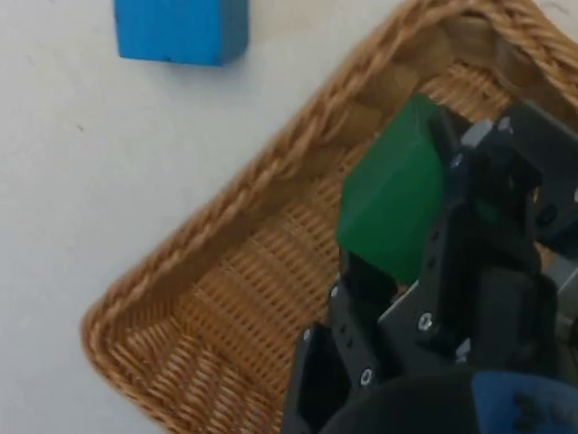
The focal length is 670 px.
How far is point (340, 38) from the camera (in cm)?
33.7
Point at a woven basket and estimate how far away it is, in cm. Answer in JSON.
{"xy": [193, 333], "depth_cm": 42.4}
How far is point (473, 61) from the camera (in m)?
0.318
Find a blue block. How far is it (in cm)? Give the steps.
Location: (191, 32)
Edge pixels: (117, 33), (247, 33)
Apparent size = 247 − 117 = 130 px
Actual size ≈ 6.3 cm
Depth = focal length × actual size / apparent size = 670 × 6.3 / 130 = 32.5 cm
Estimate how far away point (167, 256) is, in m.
0.343
